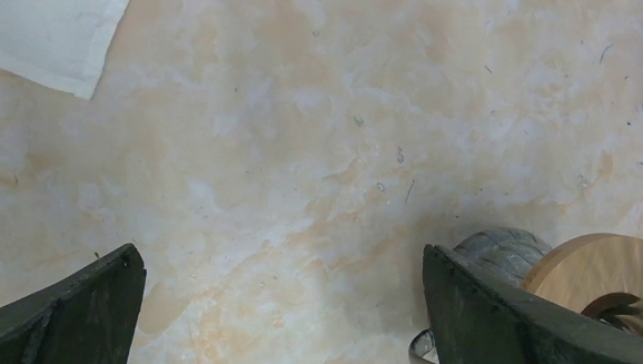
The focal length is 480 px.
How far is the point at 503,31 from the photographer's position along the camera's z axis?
13.96 inches

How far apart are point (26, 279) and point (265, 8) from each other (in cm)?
21.7

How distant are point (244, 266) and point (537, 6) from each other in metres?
0.280

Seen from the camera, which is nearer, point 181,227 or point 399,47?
point 181,227

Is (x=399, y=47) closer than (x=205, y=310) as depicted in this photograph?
No

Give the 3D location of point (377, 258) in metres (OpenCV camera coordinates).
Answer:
(0.037, 0.052, 0.331)

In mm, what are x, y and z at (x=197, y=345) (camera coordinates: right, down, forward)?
(-79, 103, 295)

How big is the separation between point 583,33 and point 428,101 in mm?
139

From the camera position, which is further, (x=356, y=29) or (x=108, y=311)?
(x=356, y=29)

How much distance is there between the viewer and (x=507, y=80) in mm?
357

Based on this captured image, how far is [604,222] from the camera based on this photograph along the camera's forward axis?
391mm

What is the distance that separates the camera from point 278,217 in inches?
12.14

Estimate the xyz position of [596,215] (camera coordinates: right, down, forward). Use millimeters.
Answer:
(212, 26, 388)

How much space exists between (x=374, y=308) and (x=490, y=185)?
12.2 cm

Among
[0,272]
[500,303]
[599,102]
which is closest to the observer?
[500,303]

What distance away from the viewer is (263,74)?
30.2 centimetres

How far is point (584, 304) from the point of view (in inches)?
9.80

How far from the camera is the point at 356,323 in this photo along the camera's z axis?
32.8 cm

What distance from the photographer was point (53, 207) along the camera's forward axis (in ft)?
0.872

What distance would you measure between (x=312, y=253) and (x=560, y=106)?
21.7 centimetres

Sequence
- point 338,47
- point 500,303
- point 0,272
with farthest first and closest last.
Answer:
point 338,47 → point 0,272 → point 500,303

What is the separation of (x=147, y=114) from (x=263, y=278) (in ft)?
0.410

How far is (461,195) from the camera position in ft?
1.147
